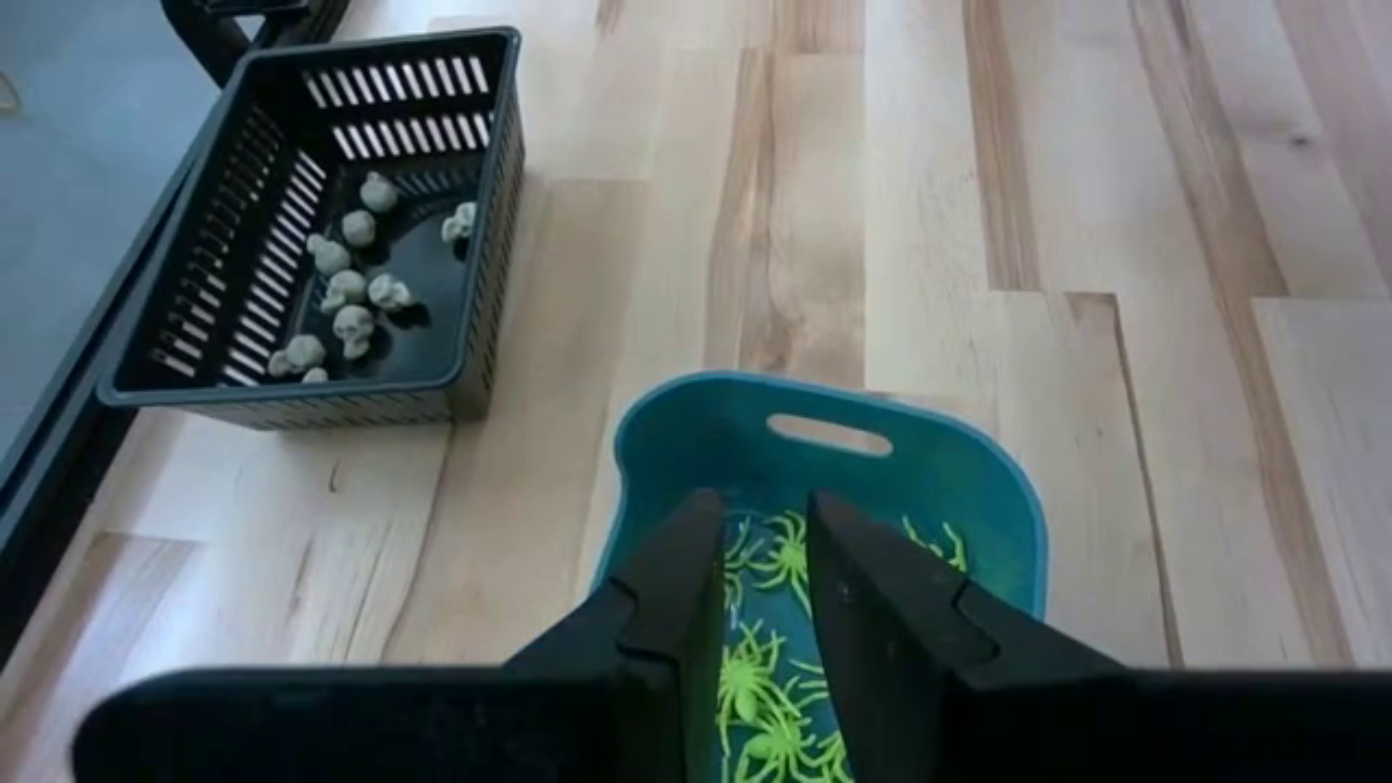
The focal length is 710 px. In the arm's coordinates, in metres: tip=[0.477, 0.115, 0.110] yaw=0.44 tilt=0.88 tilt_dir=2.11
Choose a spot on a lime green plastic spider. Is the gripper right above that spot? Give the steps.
Lime green plastic spider: at (960, 544)
Going straight down, the gripper lands at: (782, 649)
Error right in the picture ≈ 0.049 m
Error up in the picture ≈ 0.022 m
Picture right, in the arm's axes = (cos(yaw), sin(yaw)) = (cos(0.44), sin(0.44)) = (0.905, 0.426)
Picture up, in the arm's axes = (-sin(yaw), cos(yaw)) = (-0.426, 0.905)
Move = error right × picture right + error up × picture up = 0.049 × (0.905, 0.426) + 0.022 × (-0.426, 0.905) = (0.035, 0.041) m
Goal = tip + move = (0.477, 0.115) + (0.035, 0.041) = (0.512, 0.156) m
Length of the move = √(0.035² + 0.041²) = 0.054 m
Lined up (within 0.02 m)? 0.054 ≥ 0.02, so no
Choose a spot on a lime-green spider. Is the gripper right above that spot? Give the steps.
Lime-green spider: at (786, 564)
Going straight down, the gripper lands at: (782, 649)
Error right in the picture ≈ 0.003 m
Error up in the picture ≈ 0.024 m
Picture right, in the arm's axes = (cos(yaw), sin(yaw)) = (cos(0.44), sin(0.44)) = (0.905, 0.426)
Picture up, in the arm's axes = (-sin(yaw), cos(yaw)) = (-0.426, 0.905)
Move = error right × picture right + error up × picture up = 0.003 × (0.905, 0.426) + 0.024 × (-0.426, 0.905) = (-0.008, 0.023) m
Goal = tip + move = (0.477, 0.115) + (-0.008, 0.023) = (0.469, 0.138) m
Length of the move = √((-0.008)² + 0.023²) = 0.024 m
Lined up (within 0.02 m)? 0.024 ≥ 0.02, so no
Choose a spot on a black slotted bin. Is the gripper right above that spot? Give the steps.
Black slotted bin: at (394, 107)
Going straight down, the gripper lands at: (782, 649)
Error right in the picture ≈ -0.145 m
Error up in the picture ≈ 0.209 m
Picture right, in the arm's axes = (cos(yaw), sin(yaw)) = (cos(0.44), sin(0.44)) = (0.905, 0.426)
Picture up, in the arm's axes = (-sin(yaw), cos(yaw)) = (-0.426, 0.905)
Move = error right × picture right + error up × picture up = -0.145 × (0.905, 0.426) + 0.209 × (-0.426, 0.905) = (-0.220, 0.127) m
Goal = tip + move = (0.477, 0.115) + (-0.220, 0.127) = (0.257, 0.242) m
Length of the move = √((-0.220)² + 0.127²) = 0.254 m
Lined up (within 0.02 m)? 0.254 ≥ 0.02, so no
